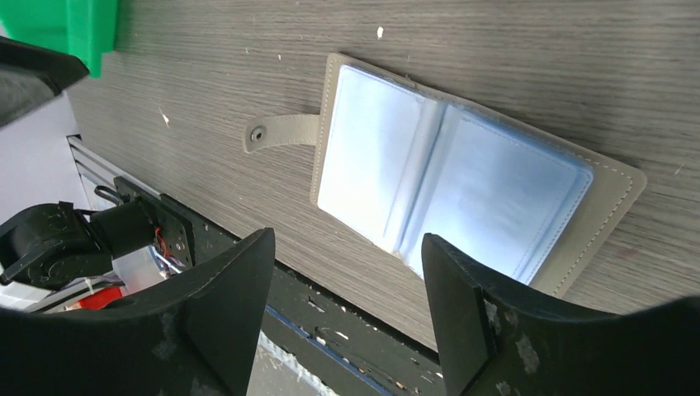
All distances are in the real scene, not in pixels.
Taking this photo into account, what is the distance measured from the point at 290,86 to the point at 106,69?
32.6 cm

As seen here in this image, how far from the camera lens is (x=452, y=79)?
168 mm

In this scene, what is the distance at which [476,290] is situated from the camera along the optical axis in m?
0.085

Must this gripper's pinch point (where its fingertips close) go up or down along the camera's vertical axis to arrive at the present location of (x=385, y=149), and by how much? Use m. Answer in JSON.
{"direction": "up", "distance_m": 0.043}

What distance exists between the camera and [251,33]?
243mm

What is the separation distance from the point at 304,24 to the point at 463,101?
0.360ft

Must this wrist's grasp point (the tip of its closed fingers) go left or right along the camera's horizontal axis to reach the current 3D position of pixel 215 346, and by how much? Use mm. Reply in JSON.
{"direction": "left", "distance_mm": 31}

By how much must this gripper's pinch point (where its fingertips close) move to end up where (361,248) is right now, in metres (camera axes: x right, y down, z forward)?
(0.009, 0.017, 0.098)

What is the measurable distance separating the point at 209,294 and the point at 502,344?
0.214ft

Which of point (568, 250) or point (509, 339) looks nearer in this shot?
point (509, 339)

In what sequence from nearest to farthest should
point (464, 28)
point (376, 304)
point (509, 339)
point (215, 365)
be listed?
point (509, 339)
point (215, 365)
point (464, 28)
point (376, 304)

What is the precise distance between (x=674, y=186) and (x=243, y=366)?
164mm

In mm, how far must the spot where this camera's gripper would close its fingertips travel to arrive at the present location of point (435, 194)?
56

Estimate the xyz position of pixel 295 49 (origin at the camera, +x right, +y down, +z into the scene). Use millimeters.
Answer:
(-35, -94, 223)

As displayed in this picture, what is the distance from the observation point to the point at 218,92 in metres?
0.291

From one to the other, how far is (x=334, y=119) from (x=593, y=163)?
12.8 cm

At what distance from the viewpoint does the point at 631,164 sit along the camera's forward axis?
0.444ft

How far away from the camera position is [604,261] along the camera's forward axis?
0.153 meters

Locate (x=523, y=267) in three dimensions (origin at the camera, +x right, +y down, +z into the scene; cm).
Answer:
(7.7, 3.1, 16.0)

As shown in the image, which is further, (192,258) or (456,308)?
(192,258)

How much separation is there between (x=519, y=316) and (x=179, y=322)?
0.211 ft

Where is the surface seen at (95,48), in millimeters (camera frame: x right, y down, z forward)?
(-251, -148, 345)

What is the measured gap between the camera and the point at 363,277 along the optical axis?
256 millimetres

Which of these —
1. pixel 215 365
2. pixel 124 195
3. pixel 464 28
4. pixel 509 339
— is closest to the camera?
pixel 509 339

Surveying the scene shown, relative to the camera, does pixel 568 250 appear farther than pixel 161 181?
No

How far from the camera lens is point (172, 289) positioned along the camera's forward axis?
8.4cm

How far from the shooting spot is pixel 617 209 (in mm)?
143
